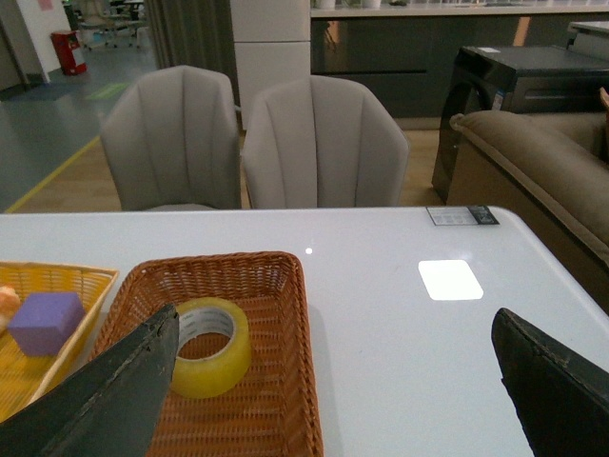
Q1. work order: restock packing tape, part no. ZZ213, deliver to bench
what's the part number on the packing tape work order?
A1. the part number is ZZ213.

Q2. So how far away from us is point (303, 115) in this picture? Use a full sentence.
A2. From the lens, point (303, 115) is about 105.2 cm away.

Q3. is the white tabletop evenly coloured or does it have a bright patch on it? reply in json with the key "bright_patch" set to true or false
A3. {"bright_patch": true}

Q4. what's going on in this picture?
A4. a robot gripper's dark fingers reach over a white table with a brown basket holding a yellow roll of tape and a yellow bin beside it, with two padded chairs behind.

Q5. At what distance from the camera does the tape at (216, 367) appear? Use a full sentence.
A5. The depth of the tape at (216, 367) is 42.2 cm.

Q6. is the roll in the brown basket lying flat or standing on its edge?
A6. it's lying flat in the basket.

